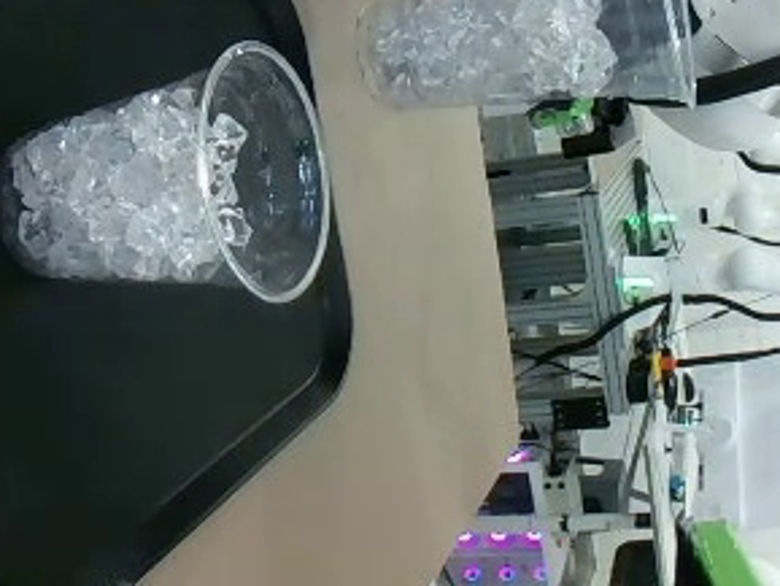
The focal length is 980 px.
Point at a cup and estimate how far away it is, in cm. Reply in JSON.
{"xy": [195, 179], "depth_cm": 32.0}
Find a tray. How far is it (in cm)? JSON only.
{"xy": [95, 414], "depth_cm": 40.2}
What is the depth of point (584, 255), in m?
2.516
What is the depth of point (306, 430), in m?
0.583
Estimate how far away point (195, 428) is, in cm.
47.2
